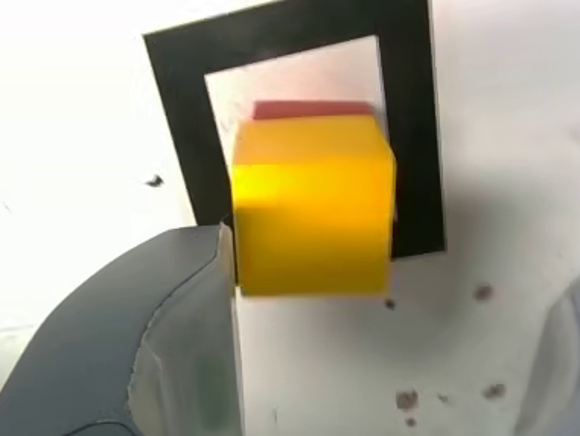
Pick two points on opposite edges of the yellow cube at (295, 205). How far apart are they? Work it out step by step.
Real size ≈ 4.1 cm
Edge pixels: (233, 205), (391, 205)
Size in pixels = 391 − 233 = 158 px
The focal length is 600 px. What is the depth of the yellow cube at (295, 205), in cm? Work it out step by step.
Distance = focal length × real size ÷ size in pixels = 600 × 4.1 ÷ 158 = 15.6 cm
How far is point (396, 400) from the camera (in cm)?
28.4
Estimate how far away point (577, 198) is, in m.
0.23
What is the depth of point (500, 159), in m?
0.22
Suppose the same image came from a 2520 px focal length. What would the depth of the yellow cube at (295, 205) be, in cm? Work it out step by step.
Distance = focal length × real size ÷ size in pixels = 2520 × 4.1 ÷ 158 = 65.4 cm
